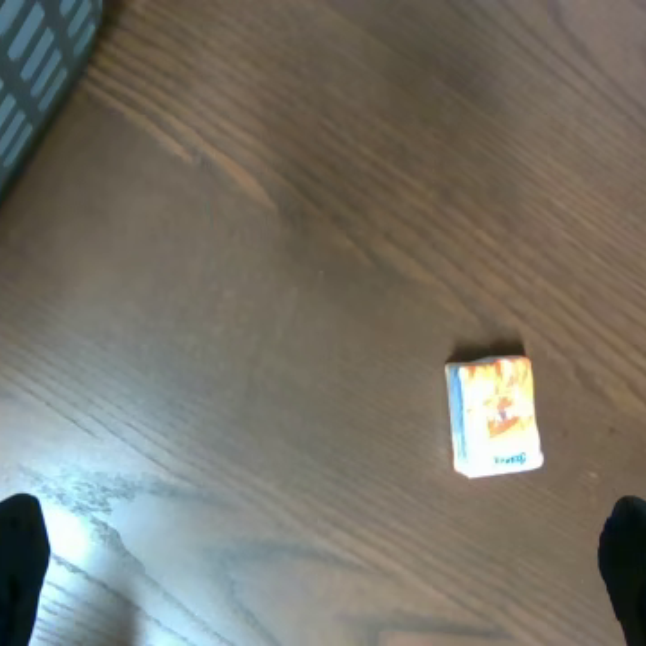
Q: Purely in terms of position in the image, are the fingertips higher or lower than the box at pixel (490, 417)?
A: lower
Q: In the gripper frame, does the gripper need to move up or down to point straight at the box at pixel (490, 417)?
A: down
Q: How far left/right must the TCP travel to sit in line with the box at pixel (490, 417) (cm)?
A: right 11.0 centimeters
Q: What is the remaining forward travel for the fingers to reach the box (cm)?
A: 24.3 centimeters
